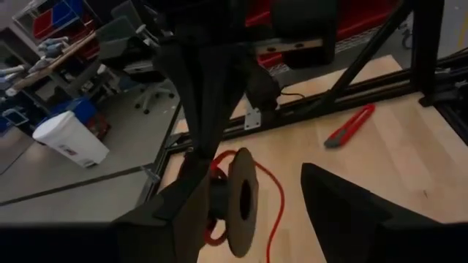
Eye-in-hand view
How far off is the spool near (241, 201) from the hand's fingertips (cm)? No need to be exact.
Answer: The gap is 5 centimeters.
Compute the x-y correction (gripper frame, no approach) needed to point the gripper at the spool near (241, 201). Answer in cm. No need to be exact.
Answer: The gripper should go 1 centimeter to the left and 4 centimeters down.
